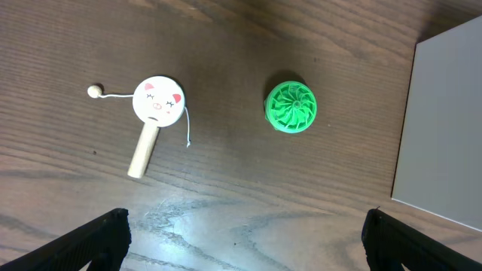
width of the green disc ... 0.050 meters
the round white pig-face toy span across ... 0.049 meters
